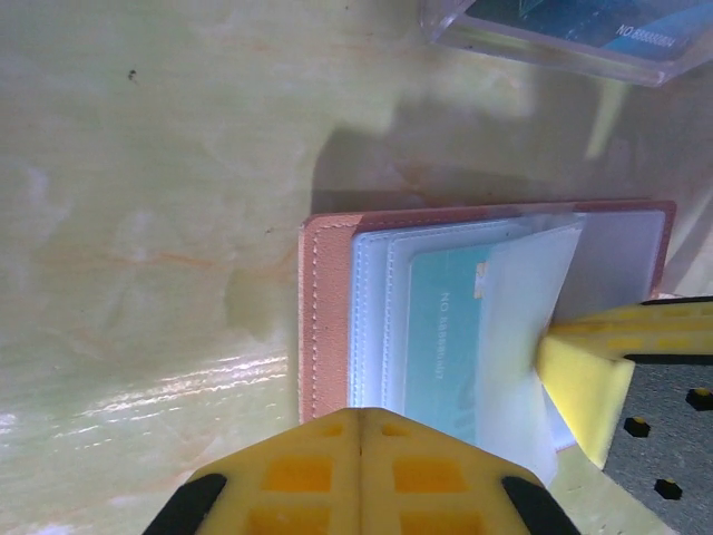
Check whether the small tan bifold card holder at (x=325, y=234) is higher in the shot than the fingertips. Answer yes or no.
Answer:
Yes.
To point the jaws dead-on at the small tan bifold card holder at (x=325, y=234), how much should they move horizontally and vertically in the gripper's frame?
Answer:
The gripper should go 1.0 cm to the left and 2.4 cm up.
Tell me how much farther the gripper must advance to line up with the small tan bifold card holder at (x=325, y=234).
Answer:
Looks like 3.5 cm.
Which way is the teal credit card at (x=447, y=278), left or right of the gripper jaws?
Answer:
I'd say right.
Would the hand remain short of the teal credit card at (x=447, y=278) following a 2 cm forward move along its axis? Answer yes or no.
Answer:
Yes.
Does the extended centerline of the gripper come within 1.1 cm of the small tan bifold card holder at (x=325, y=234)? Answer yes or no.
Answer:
No.
